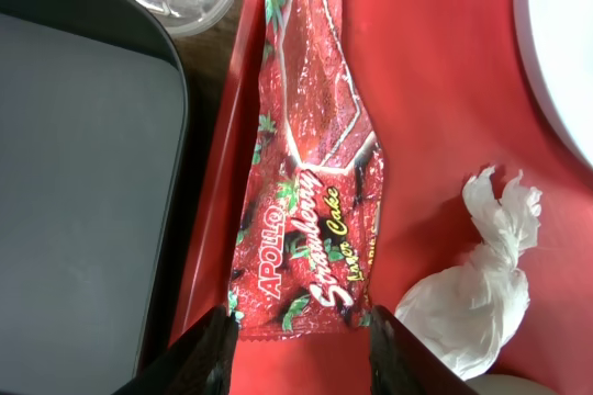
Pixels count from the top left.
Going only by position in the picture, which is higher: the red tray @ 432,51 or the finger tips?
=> In the picture, the red tray @ 432,51 appears higher than the finger tips.
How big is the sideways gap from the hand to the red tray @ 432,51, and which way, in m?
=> To be in line with the red tray @ 432,51, the fingertips should slide 0.045 m to the right.
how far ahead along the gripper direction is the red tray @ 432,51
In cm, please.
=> Projected onto the approach axis, the distance from the fingertips to the red tray @ 432,51 comes to 6.2 cm.
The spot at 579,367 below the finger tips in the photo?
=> Yes.
